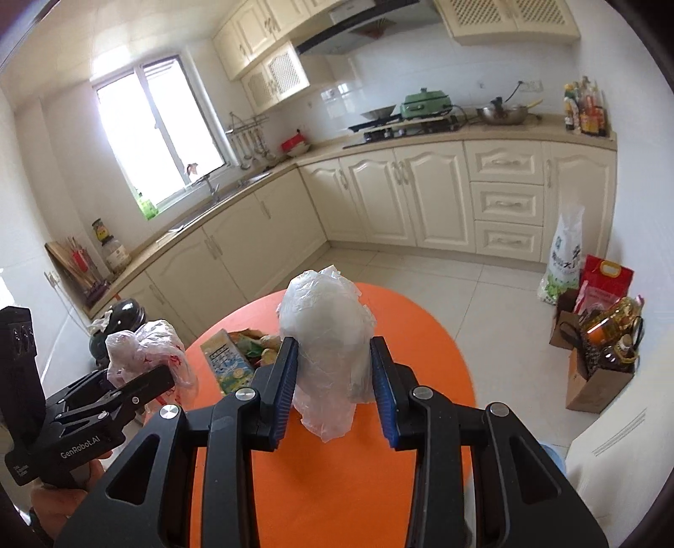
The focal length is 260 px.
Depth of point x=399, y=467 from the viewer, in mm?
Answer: 209 millimeters
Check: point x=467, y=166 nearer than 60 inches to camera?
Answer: yep
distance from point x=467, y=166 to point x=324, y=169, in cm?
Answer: 96.2 centimeters
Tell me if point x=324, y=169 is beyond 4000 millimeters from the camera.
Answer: nope
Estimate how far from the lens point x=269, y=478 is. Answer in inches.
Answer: 9.5 inches
